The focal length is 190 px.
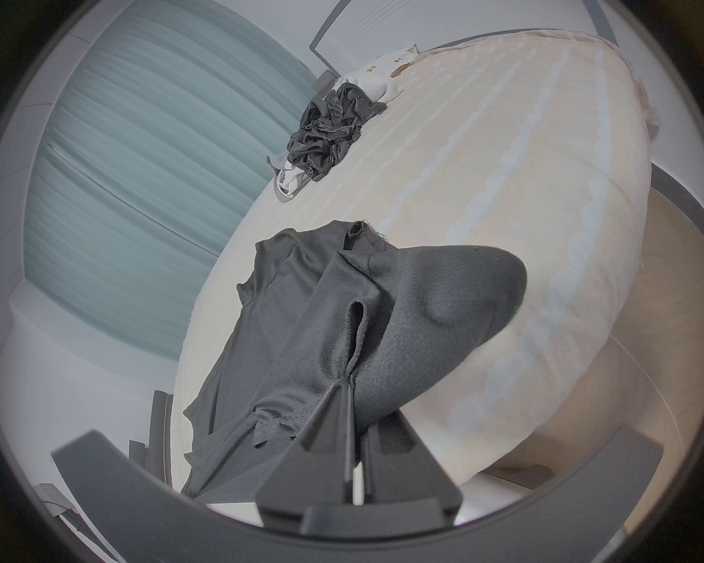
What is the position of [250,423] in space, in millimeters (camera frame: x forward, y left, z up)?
(152, 104, -146)

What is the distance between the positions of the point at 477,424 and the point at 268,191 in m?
1.110

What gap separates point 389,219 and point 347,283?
0.082 metres

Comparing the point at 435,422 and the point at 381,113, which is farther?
the point at 381,113

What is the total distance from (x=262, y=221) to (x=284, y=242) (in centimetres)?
38.7

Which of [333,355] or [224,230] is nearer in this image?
[333,355]

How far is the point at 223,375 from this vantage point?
254 mm

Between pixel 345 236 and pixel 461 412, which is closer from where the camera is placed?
pixel 461 412

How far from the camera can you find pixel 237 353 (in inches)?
10.06

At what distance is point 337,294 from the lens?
152 millimetres

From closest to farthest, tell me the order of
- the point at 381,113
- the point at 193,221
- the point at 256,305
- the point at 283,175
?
1. the point at 256,305
2. the point at 381,113
3. the point at 283,175
4. the point at 193,221

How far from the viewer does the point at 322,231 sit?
0.229m

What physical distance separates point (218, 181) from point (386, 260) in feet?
5.402

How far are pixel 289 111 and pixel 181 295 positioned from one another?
190.6 centimetres

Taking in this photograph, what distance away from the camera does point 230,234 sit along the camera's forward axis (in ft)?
4.683

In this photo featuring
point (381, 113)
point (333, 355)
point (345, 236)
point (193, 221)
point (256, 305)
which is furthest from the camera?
point (193, 221)

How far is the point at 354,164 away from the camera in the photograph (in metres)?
0.299

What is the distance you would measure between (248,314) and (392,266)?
0.259 metres

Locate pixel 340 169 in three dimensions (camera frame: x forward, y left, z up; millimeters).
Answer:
(331, 23, 214)

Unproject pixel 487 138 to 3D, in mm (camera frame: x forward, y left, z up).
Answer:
(138, -137, 146)

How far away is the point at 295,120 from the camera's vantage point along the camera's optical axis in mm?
1219

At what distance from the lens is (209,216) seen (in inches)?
49.36

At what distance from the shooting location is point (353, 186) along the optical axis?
26.2cm
